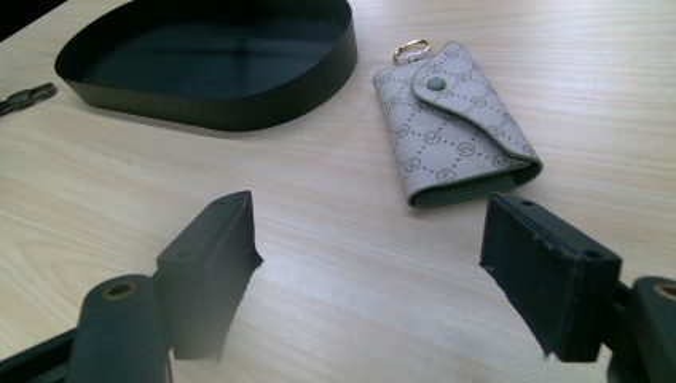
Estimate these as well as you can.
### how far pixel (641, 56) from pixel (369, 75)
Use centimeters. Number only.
17.2

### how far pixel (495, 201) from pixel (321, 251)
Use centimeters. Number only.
10.4

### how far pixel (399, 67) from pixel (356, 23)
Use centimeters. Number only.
11.1

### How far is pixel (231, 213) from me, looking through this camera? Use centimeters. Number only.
8.8

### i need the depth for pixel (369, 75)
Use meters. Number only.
0.258

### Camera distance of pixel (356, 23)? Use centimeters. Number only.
30.7

